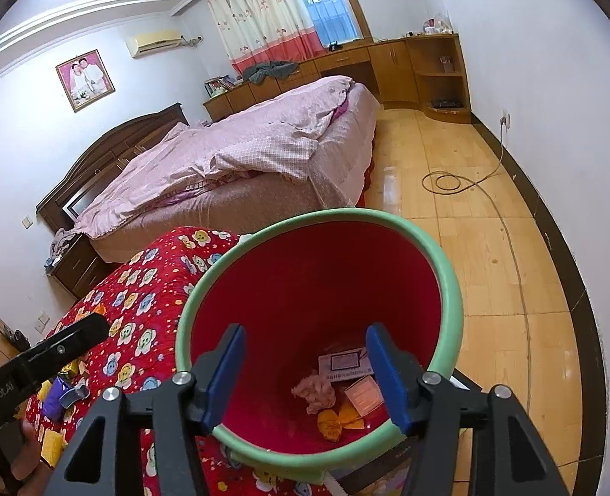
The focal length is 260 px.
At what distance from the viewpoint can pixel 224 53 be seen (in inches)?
109.42

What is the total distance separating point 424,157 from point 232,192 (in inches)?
49.80

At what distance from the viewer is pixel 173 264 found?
36.2 cm

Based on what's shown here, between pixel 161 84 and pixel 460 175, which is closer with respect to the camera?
pixel 460 175

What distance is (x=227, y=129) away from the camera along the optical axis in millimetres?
1545

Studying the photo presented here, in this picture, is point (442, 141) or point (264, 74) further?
point (264, 74)

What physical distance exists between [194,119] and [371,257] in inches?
140.85

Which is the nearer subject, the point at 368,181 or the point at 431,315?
the point at 431,315

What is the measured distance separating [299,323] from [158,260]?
25.9 centimetres

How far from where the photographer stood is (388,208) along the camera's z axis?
47.64 inches

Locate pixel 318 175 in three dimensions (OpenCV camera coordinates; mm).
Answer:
(40, -212, 736)

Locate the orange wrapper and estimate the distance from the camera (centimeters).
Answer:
[339, 422], 29.0 centimeters

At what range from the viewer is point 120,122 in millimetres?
1980

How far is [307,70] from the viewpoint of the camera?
247.9cm

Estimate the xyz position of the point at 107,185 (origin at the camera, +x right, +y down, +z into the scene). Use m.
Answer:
(-1.838, -0.610, 1.848)

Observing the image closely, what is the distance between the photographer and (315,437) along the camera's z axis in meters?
0.272

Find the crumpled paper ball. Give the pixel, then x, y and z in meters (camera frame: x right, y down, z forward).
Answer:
(313,393), at (0.013, 0.204, 0.323)

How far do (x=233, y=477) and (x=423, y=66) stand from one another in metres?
2.706

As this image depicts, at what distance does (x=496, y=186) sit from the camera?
104.9 cm
